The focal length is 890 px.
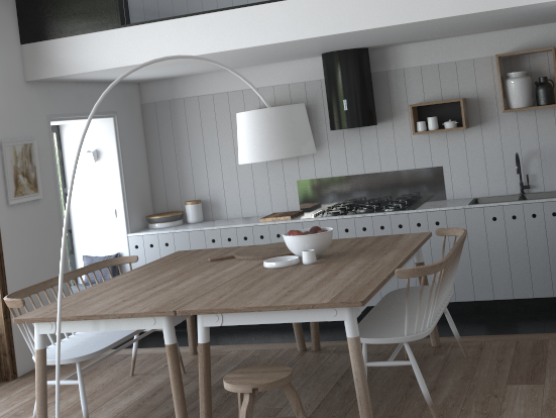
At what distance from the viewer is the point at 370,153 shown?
26.2 ft

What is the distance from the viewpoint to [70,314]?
15.1 feet

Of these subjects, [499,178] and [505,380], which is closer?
[505,380]

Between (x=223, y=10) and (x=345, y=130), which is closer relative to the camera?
(x=223, y=10)

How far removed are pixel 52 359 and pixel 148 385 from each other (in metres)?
1.10

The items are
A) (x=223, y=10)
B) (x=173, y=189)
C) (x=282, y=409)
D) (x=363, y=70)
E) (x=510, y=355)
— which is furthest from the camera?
(x=173, y=189)

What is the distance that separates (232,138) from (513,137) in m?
2.56

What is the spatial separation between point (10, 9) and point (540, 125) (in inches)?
174

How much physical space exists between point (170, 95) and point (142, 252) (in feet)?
5.07

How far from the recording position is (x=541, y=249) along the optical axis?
7.08 metres

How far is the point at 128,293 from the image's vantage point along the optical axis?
504 centimetres

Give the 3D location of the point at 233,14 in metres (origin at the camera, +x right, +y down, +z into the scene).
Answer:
(-0.32, -1.38, 6.24)

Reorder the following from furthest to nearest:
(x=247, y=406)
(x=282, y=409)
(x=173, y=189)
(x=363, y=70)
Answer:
(x=173, y=189) > (x=363, y=70) > (x=282, y=409) > (x=247, y=406)

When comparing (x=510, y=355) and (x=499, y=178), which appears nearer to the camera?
(x=510, y=355)

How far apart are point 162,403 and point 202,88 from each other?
147 inches

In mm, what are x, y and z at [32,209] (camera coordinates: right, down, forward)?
(-1877, 0, 6850)

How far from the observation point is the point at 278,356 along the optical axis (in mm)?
6243

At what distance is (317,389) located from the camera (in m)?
5.40

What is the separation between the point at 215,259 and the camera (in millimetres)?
5860

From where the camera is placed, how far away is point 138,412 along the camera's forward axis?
212 inches

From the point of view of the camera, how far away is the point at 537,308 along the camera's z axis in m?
7.16

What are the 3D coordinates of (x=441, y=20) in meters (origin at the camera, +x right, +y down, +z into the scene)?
(1.11, -1.28, 5.98)

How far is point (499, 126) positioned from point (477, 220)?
936mm
